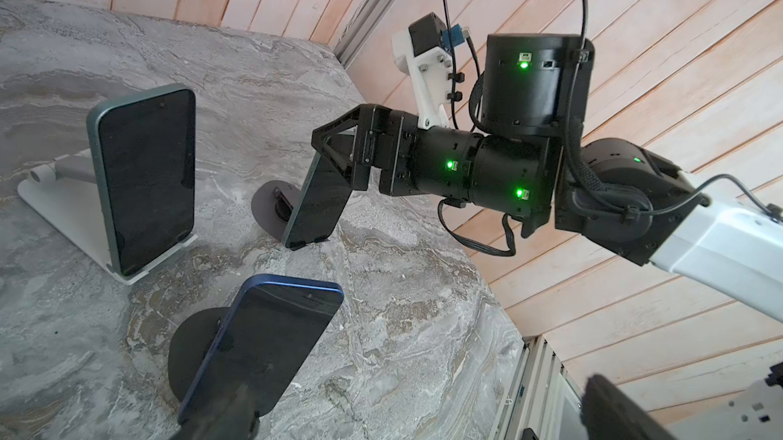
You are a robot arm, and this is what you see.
Query: If you kept only the pixel columns with index above width / 2, would the part of the white stand seen at 59,193 still be visible?
A. no B. yes
Result: A. no
Query: Which way, rightward or leftward in the camera's view, must the green phone seen at 143,124 be slid to knock into the blue phone seen at 277,318?
A. rightward B. leftward
Result: A. rightward
Query: Turn the image a quarter turn counterclockwise. Which of the green phone seen at 143,124 or the blue phone seen at 277,318 would then be further left?
A. the green phone B. the blue phone
Result: A. the green phone
Query: An arrow drawn on the photo from the green phone seen at 143,124 to the blue phone seen at 277,318 points which way horizontally, left or right?
A. right B. left
Result: A. right
